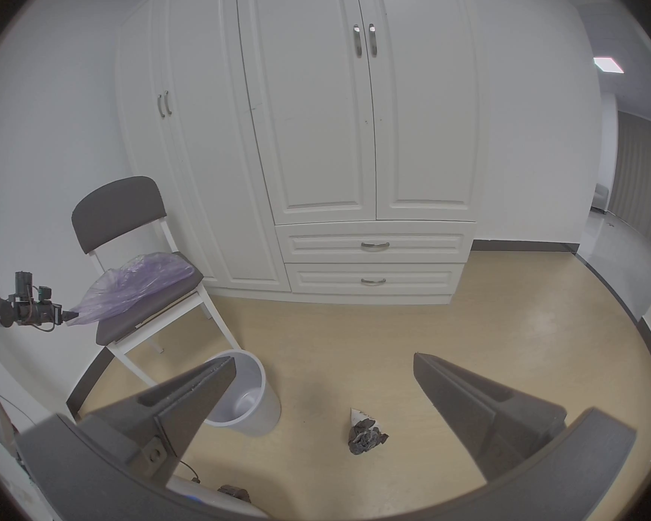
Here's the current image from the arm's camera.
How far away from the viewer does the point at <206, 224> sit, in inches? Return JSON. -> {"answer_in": 32.2}
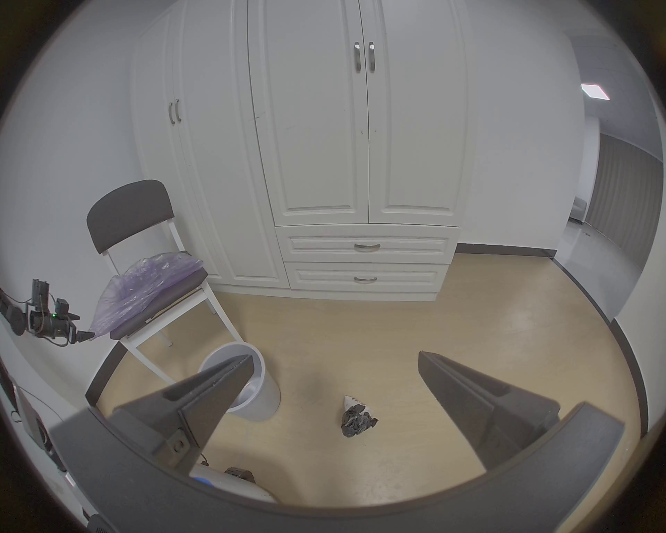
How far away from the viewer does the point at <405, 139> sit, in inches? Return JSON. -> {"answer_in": 19.8}
